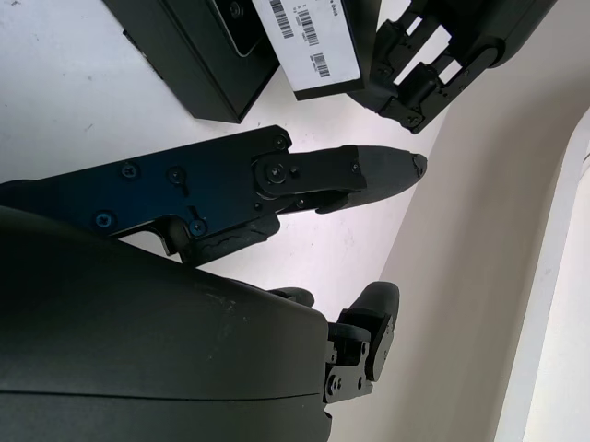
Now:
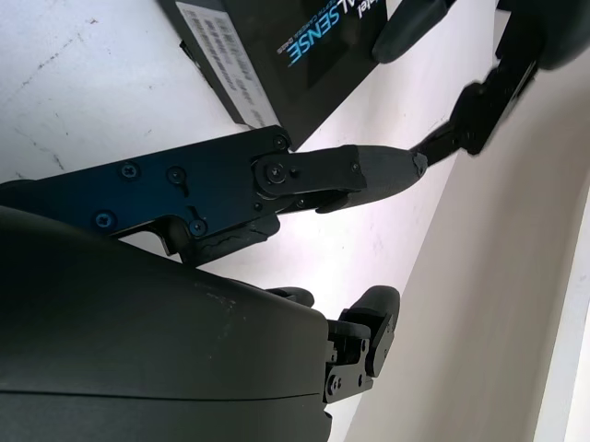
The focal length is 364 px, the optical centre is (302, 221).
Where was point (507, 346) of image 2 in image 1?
[475, 338]
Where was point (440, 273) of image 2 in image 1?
[412, 266]
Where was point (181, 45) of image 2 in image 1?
[124, 33]
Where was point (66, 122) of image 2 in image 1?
out of view
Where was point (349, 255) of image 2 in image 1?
[319, 251]
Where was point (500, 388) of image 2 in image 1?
[467, 378]
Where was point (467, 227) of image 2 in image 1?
[440, 222]
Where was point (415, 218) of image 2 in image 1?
[388, 213]
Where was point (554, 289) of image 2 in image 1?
[521, 283]
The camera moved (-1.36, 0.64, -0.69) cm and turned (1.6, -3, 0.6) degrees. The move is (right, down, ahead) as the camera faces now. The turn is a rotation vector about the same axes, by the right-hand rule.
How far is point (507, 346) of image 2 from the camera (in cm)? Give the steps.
Match in image 1: (475, 338)
Lens distortion: small
Without the rotation = (475, 338) rotated by (-1.6, 3, -0.6) degrees = (502, 351)
Parallax in x = 502 - 507 = -5 px, too small to triangulate
Estimated depth ≈ 75.2 cm
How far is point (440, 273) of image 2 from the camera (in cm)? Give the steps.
Match in image 1: (412, 266)
Lens distortion: small
Without the rotation = (412, 266) rotated by (-1.6, 3, -0.6) degrees = (434, 276)
Parallax in x = 434 - 440 = -6 px, too small to triangulate
Estimated depth ≈ 76.6 cm
